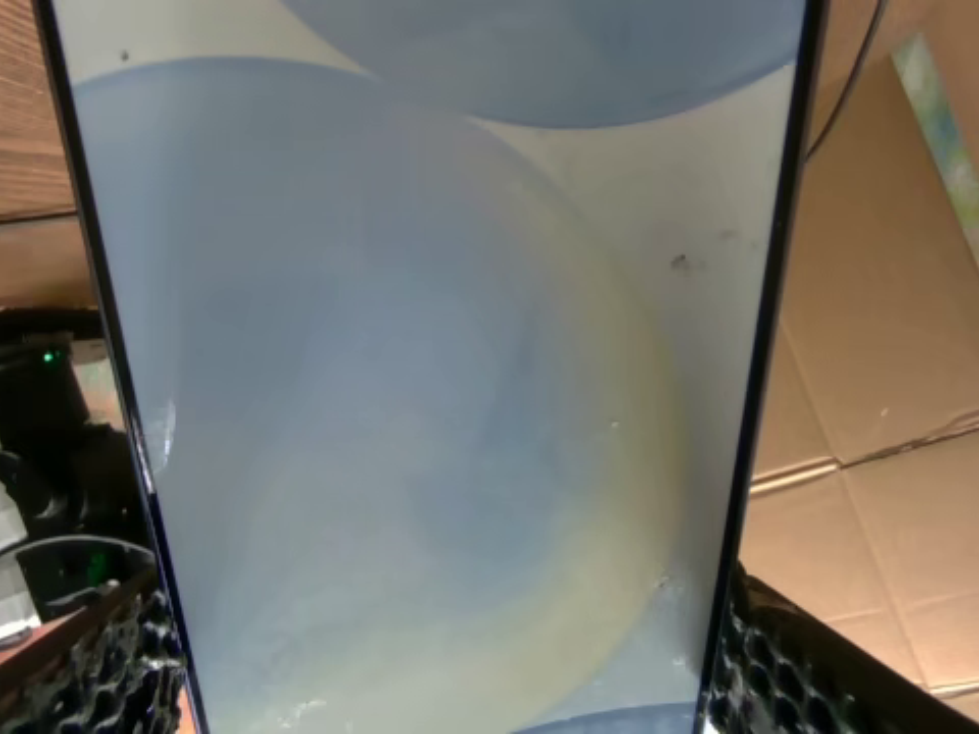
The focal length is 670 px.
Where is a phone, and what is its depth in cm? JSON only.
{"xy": [437, 202], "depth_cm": 6.8}
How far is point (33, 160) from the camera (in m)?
0.31
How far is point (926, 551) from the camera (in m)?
0.79
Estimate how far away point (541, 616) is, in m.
0.09
